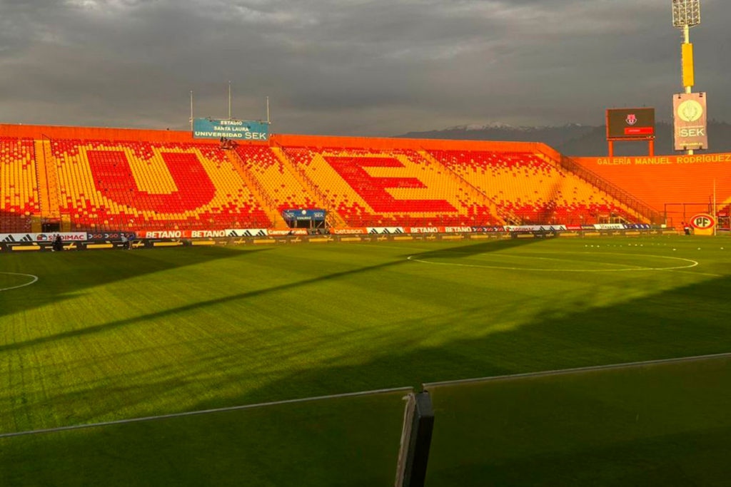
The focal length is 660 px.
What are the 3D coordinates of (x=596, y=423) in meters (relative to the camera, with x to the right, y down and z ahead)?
(1.48, 1.16, 4.24)

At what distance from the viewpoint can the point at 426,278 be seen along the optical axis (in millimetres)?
19891

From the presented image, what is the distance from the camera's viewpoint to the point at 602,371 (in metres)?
3.79

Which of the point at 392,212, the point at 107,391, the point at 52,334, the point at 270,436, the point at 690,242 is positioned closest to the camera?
the point at 270,436

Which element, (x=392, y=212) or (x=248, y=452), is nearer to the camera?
(x=248, y=452)

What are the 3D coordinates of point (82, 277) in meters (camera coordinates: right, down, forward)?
(-9.06, 1.10, 21.17)

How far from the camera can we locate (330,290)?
17.1 meters

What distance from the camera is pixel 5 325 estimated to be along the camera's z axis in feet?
39.6

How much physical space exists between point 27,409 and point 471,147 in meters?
74.0

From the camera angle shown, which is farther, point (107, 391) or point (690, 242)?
point (690, 242)

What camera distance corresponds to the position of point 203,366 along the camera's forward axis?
8688 millimetres

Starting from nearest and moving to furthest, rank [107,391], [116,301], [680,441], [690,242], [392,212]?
[680,441], [107,391], [116,301], [690,242], [392,212]

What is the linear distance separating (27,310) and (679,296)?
14.4 m

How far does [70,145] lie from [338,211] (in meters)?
26.4

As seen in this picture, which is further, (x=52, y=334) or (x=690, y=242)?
(x=690, y=242)

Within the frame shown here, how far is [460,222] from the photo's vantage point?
60656 millimetres

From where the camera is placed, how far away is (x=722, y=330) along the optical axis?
10984mm

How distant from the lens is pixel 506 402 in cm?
371

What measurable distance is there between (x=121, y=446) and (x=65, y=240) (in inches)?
1685

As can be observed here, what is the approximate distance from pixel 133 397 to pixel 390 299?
8.66 meters

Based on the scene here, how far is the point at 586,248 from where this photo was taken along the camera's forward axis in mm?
35844

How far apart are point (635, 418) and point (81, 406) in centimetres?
537

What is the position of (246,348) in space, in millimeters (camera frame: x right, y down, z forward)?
(-1768, 1561, 9844)
